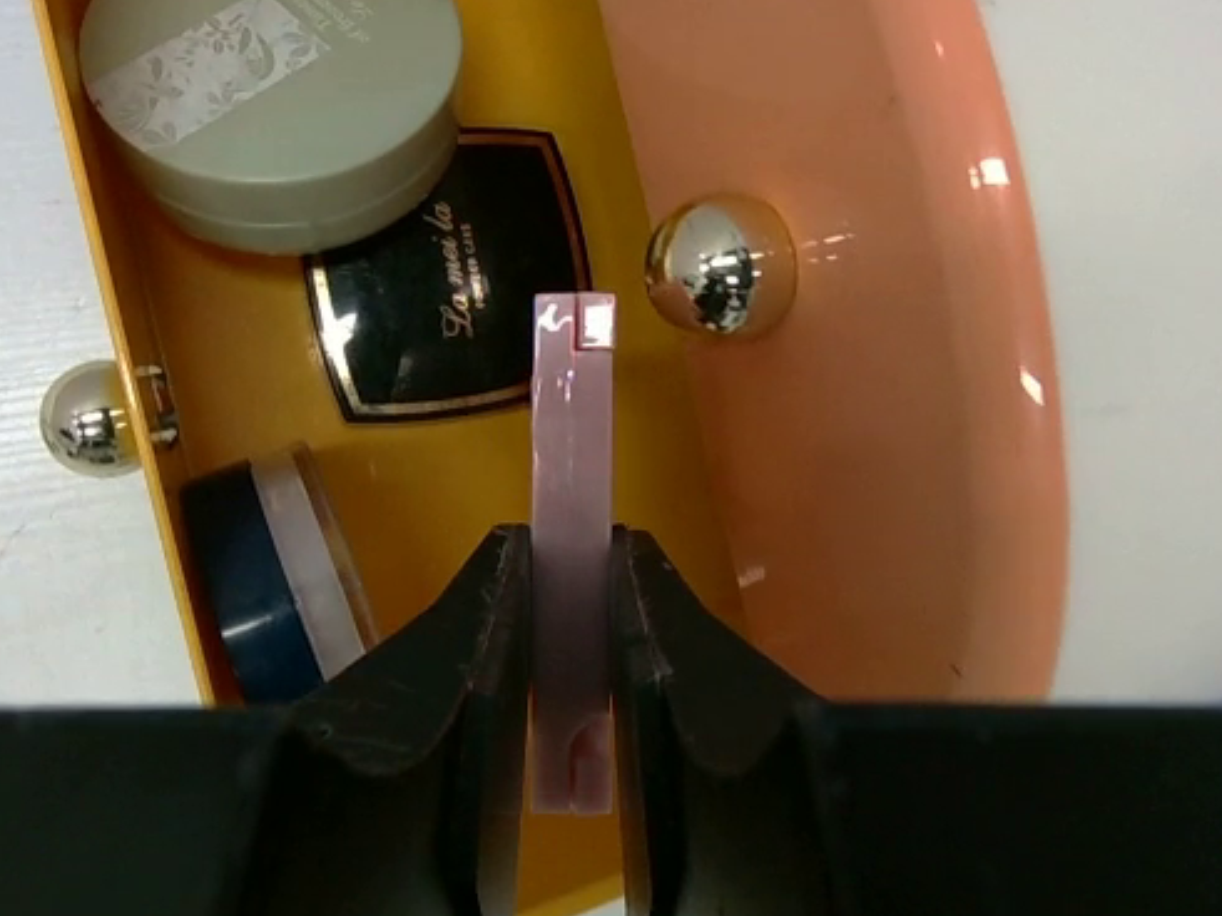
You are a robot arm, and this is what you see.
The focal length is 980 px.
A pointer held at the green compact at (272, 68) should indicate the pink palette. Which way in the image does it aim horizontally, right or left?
Right.
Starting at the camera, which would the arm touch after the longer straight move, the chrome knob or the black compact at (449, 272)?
The black compact.
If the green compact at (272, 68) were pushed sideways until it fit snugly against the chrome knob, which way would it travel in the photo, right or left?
Right.
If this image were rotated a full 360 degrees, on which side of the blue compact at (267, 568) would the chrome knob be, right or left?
Right.
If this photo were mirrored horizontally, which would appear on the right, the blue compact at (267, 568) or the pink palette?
The blue compact.
